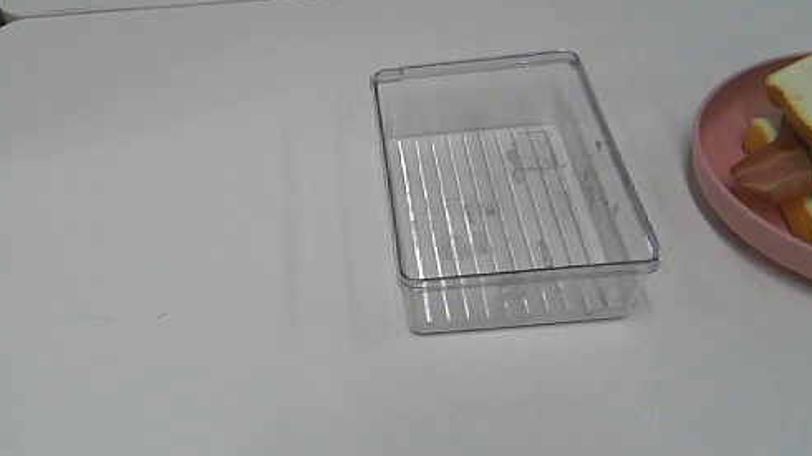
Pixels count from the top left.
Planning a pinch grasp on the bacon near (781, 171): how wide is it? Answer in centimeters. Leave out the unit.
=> 3.9
